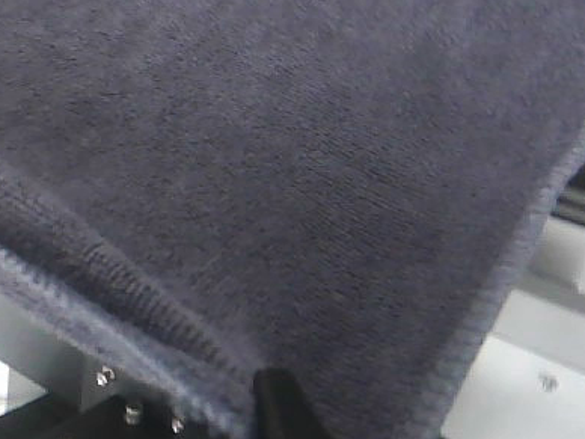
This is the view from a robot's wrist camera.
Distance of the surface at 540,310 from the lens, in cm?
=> 49.6 cm.
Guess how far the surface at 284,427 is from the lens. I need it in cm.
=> 9.7 cm.
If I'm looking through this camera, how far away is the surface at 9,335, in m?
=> 0.480 m.
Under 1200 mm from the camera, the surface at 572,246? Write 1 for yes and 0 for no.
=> 1
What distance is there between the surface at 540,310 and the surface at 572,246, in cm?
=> 5.4 cm.
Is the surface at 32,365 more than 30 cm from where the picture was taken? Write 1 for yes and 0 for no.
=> 1
